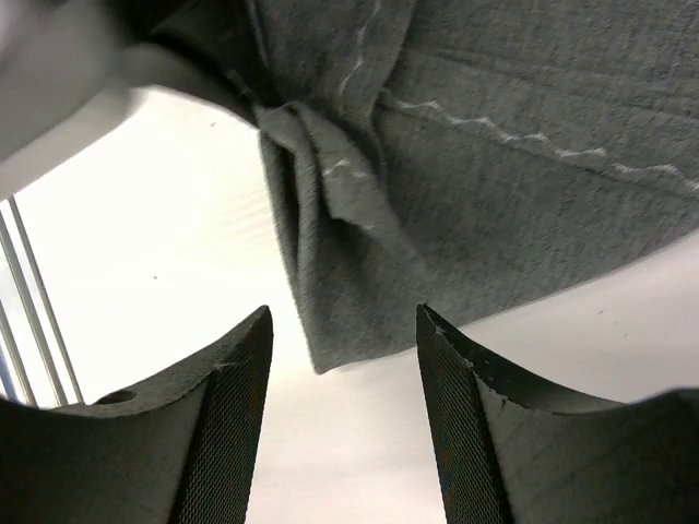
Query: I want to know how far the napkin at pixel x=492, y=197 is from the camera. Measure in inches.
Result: 7.5 inches
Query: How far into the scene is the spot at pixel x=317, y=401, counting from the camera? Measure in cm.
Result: 23.4 centimetres
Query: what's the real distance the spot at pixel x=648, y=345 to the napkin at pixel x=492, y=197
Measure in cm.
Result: 9.3 centimetres
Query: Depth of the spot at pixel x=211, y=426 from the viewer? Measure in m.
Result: 0.085 metres
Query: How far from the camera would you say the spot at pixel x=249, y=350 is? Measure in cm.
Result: 11.5 centimetres
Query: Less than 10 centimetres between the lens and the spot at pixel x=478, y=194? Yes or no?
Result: no
